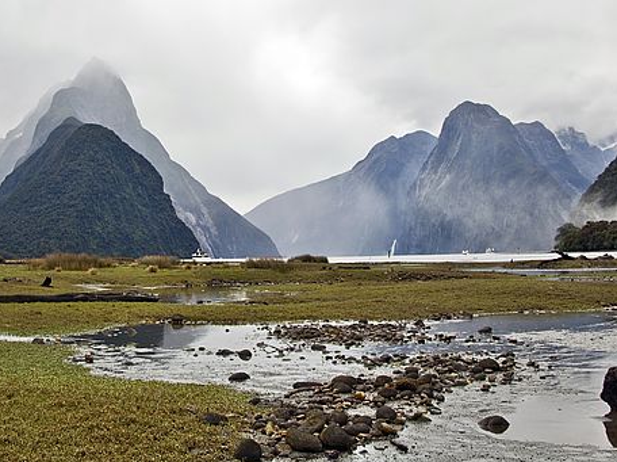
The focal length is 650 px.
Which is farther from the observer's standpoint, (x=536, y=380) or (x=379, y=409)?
(x=536, y=380)

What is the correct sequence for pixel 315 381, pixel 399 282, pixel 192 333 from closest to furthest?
pixel 315 381
pixel 192 333
pixel 399 282

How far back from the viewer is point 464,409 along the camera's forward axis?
845 inches

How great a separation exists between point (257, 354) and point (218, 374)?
571 cm

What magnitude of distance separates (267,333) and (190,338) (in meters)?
4.75

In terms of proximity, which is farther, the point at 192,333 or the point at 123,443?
the point at 192,333

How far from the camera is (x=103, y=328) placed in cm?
4181

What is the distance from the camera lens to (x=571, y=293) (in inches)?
2441

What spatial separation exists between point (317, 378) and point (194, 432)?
940cm

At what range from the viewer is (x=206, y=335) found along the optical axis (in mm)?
40530

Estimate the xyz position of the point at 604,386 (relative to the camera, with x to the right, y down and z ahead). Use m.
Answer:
(9.28, 4.86, 22.35)

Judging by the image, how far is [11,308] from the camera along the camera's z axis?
4756 centimetres

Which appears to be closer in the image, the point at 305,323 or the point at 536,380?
the point at 536,380

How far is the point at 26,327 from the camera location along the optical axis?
39.4 meters

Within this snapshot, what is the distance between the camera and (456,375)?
26598mm

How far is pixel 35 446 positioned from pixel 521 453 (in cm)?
1153

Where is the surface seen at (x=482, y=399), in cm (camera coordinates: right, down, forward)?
(568, 552, 2307)

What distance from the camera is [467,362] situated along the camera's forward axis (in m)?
29.3

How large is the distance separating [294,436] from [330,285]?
6339cm

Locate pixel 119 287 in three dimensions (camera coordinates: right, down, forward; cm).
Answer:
(-2068, 622, 7009)

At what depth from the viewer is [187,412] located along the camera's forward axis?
19.6 meters

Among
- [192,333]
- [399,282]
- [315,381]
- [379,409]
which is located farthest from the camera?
[399,282]

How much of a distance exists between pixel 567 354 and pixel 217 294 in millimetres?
44790
